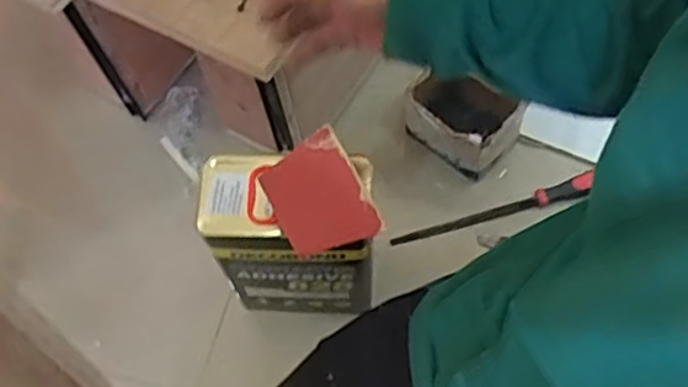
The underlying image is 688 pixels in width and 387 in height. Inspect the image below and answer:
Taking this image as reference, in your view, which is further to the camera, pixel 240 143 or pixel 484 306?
pixel 240 143

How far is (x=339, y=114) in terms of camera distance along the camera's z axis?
0.94m

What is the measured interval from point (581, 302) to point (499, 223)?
469mm

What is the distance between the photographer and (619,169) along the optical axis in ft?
1.26

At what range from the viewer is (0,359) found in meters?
0.30

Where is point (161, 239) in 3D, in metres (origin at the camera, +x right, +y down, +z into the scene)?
(-0.235, 0.060, 0.909)

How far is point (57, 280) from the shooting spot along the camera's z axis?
32.97 inches

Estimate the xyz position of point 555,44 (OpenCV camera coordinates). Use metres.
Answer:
(0.139, -0.098, 0.455)

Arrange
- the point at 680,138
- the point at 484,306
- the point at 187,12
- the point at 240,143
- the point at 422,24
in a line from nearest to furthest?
the point at 680,138 → the point at 422,24 → the point at 484,306 → the point at 187,12 → the point at 240,143

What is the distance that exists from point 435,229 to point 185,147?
35.4 cm

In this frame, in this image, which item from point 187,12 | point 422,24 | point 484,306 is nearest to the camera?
point 422,24

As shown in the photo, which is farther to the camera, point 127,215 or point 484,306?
point 127,215

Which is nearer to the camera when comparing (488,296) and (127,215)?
(488,296)

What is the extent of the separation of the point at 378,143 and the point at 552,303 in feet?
1.70

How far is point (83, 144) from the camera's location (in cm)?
108.5

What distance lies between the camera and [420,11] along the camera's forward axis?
45.6 cm

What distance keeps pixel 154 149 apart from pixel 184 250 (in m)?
0.18

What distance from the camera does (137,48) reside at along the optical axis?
90.3 cm

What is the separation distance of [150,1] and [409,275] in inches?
17.09

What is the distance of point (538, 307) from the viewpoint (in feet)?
1.58

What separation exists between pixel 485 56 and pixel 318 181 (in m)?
0.23

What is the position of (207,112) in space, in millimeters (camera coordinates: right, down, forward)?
(-189, -112, 977)

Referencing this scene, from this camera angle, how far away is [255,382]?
74.9cm
